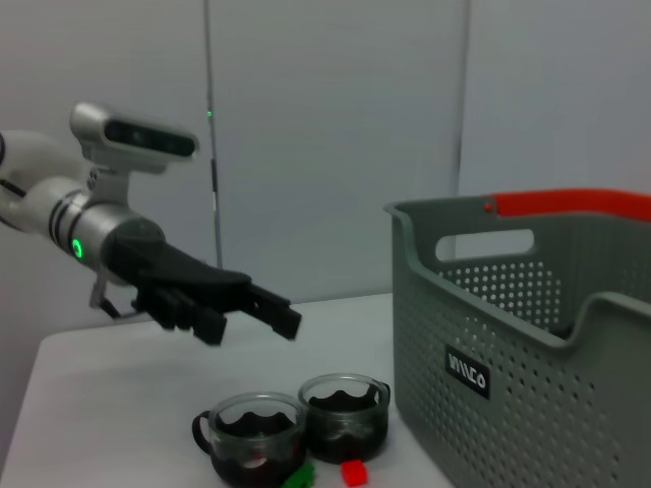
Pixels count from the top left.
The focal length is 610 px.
**Question:** The surface at <220, 120> is how far from the camera, in centimeters? Leave out the unit.
**Answer:** 82.6

**Question:** What depth does the camera see the surface at <376, 209> at, in centimeters? Leave out the unit.
**Answer:** 92.2

**Question:** Out of the surface at <370, 161> and the surface at <631, 28>, which is closer in?
**Answer:** surface at <631, 28>

**Question:** Quick check: how far is the surface at <169, 217> from the surface at <631, 28>, in centimeters? Leave out the unit.
**Answer:** 59.5

**Question:** Give the depth of the surface at <599, 459> relative to the camera. Measure in centimeters. Leave out the unit.
**Answer:** 32.9

